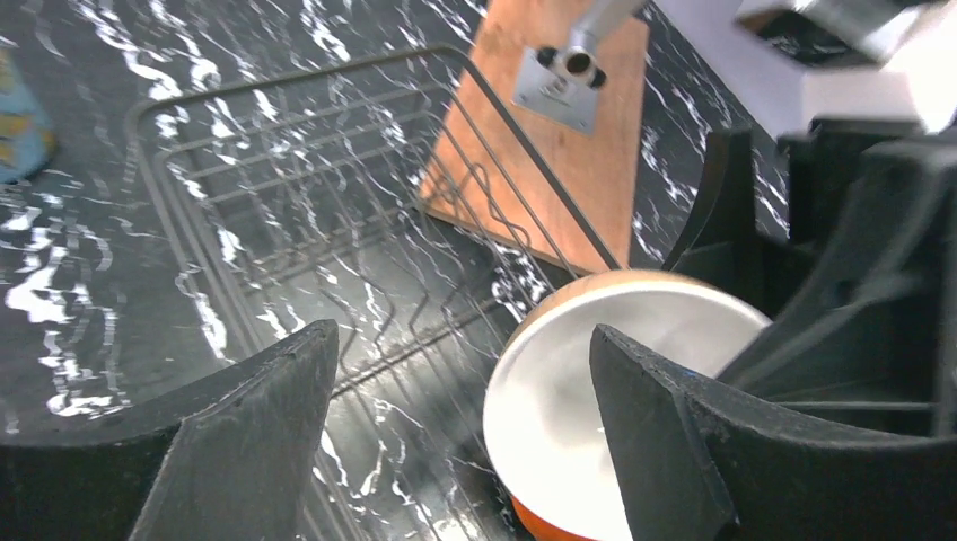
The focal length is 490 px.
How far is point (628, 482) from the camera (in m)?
0.115
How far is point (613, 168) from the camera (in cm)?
54.7
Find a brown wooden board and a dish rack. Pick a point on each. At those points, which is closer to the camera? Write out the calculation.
Brown wooden board: at (593, 160), depth ≈ 54.2 cm
Dish rack: at (283, 158), depth ≈ 43.5 cm
Depths: 43.5 < 54.2
Closer to the camera: dish rack
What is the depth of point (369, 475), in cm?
35.0
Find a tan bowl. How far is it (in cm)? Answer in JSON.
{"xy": [695, 324], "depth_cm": 17.1}
